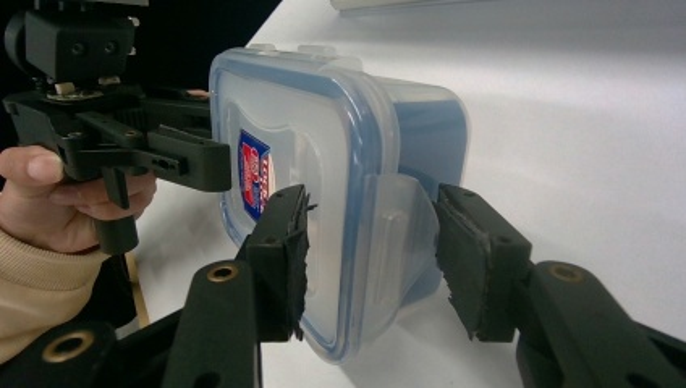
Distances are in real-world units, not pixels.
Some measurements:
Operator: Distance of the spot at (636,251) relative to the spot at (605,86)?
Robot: 7.5 cm.
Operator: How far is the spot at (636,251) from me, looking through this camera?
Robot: 11.6 cm.
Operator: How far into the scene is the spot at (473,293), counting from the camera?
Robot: 7.7 cm.
